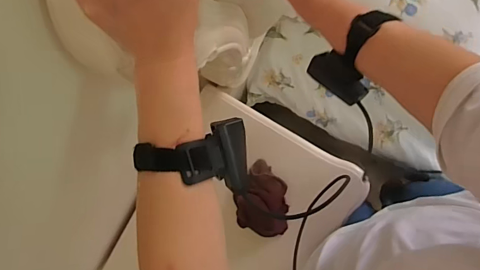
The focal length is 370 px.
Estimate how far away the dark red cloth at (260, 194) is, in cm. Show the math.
Edges: (261, 158), (261, 236)
Physical span ≈ 16.4 cm
Span in the image = 236 − 158 = 78 px
Distance from the camera = focal length × physical span / span in the image = 370 × 16.4 / 78 = 77.8 cm
